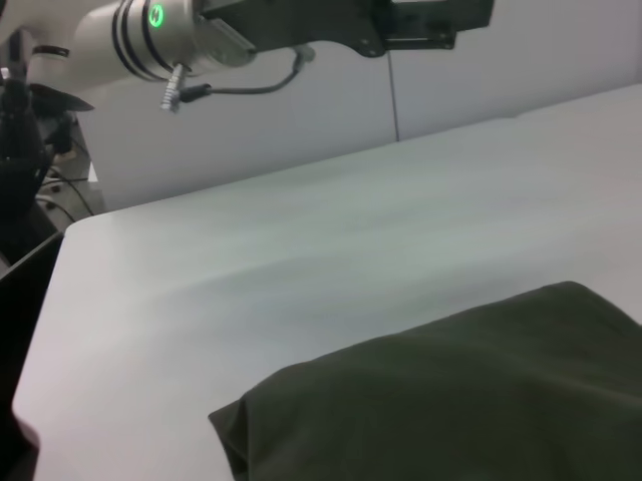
Q: Pixel (379, 421) closer than 60 cm to the lens? Return a boolean.
A: true
Q: Of pixel (396, 223) and pixel (575, 146), which lies nearer to the camera?
A: pixel (396, 223)
Q: So is pixel (237, 95) further from the camera than 130 cm, would you say? Return a boolean.
A: false
Q: Let me know the depth of pixel (227, 140). Measure in cm. Round it.
A: roughly 79 cm
Q: How much distance separates the camera from pixel (411, 229) (cm)? Round it.
A: roughly 54 cm
Q: What's the camera's distance to pixel (51, 436) (cm)? Round it.
A: roughly 35 cm
Q: how far is pixel (379, 421) from pixel (237, 95) in real life
Measure in cm. Round it.
A: roughly 57 cm
